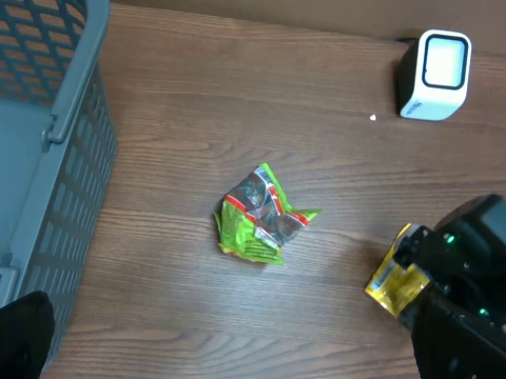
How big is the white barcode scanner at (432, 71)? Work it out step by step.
Real span ≈ 14.1 cm
Edges: (428, 119), (437, 30)
Apparent span = sqrt((437 - 428)^2 + (119 - 30)^2) = 89 px
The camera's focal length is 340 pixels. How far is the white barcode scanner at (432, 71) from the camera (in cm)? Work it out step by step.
Depth = focal length * real span / apparent span = 340 * 14.1 / 89 = 53.9 cm
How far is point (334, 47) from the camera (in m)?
0.629
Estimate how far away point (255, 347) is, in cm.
47.5
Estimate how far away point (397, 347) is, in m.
0.490
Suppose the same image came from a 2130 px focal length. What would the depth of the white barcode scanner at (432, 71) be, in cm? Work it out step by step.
Depth = focal length * real span / apparent span = 2130 * 14.1 / 89 = 337.4 cm
